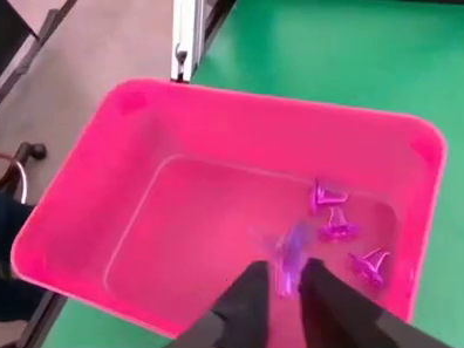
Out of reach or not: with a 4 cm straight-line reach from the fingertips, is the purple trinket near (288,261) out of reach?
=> Yes
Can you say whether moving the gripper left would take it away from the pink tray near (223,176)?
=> No
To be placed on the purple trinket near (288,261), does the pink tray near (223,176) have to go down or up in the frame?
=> Down
